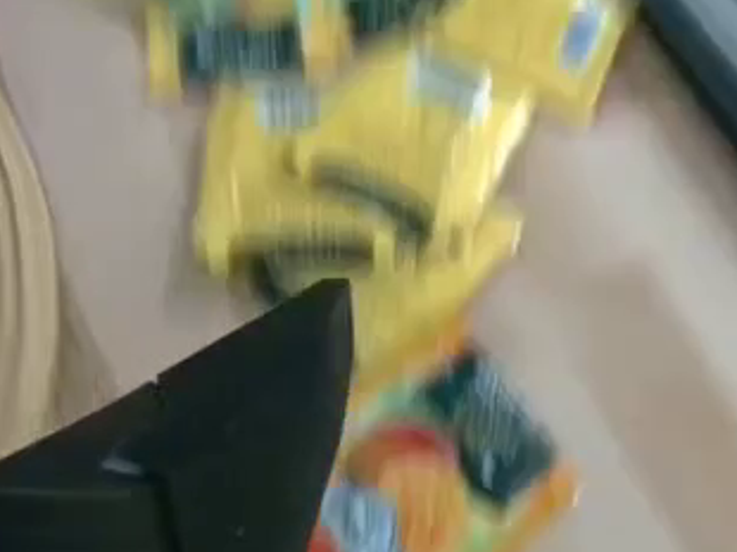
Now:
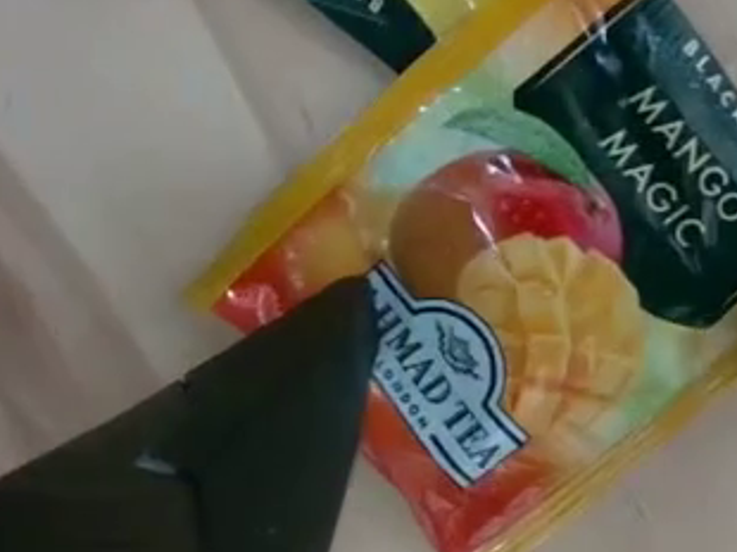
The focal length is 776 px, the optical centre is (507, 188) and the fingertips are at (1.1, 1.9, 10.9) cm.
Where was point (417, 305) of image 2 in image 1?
[354, 492]
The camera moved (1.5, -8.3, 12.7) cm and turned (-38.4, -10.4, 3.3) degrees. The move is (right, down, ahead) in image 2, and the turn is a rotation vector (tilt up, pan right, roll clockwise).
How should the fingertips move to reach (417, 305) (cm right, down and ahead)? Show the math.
In image 1: (354, 492)
Lens distortion: small
With the camera's turn undone = (354, 492) rotated by (38.4, 10.4, -3.3) degrees = (506, -47)
Disparity in y = -47 - 305 = -352 px
Pixels from centre = -47 - 188 = -235 px
Depth = (focal length * move down - pixels from centre * move ahead) / disparity = (776 * (-8.3) - (-235) * 12.7) / (-352) = (-6440.8 - (-2984.5)) / (-352) = -3456.3 / (-352) = 9.8 cm
Right of the camera = (x - centre x) * depth / focal length = (417 - 507) * 9.8 / 776 = -1.1 cm
Down from the camera = (y - centre y) * depth / focal length = (305 - 188) * 9.8 / 776 = 1.5 cm
Offset = (right, down, depth) - fingertips = (-1.1, 1.5, 9.8) - (1.1, 1.9, 10.9) = (-2.2, -0.4, -1.1) cm
Between the fingers? maybe
